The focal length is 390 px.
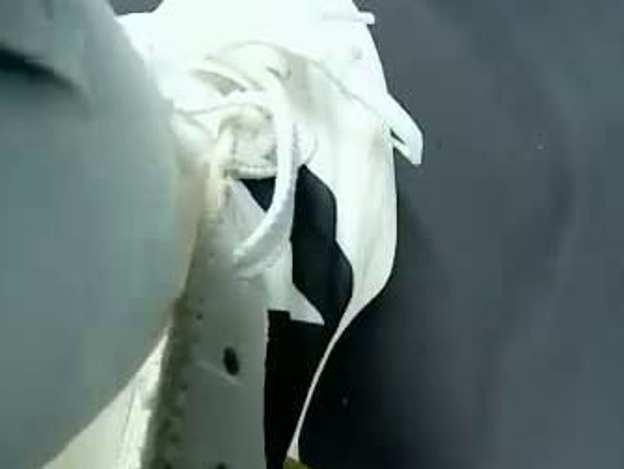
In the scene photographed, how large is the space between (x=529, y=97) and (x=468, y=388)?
172 millimetres

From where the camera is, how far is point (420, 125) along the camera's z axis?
0.198 m

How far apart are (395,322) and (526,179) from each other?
109mm

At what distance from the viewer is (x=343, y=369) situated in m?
0.174

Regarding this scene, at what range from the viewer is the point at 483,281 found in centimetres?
18.2

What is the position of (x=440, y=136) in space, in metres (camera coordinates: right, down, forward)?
(0.068, -0.054, 0.197)

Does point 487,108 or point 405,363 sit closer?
point 405,363

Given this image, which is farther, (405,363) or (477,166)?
(477,166)

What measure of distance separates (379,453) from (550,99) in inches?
9.02

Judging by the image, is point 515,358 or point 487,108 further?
point 487,108

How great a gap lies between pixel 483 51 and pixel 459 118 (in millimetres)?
60

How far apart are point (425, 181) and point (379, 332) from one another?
7.8 cm

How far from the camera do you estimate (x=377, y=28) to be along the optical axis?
0.696 ft

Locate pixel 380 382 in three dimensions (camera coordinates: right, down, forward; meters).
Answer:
(0.034, 0.068, 0.172)

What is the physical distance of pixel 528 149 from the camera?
196 millimetres

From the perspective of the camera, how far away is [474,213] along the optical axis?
0.619ft

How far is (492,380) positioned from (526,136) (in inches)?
5.33

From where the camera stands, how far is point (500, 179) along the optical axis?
192mm

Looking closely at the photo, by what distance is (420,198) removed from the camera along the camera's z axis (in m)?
0.190

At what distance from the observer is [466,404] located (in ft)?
0.554

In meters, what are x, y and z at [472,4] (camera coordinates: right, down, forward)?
(0.112, -0.161, 0.219)
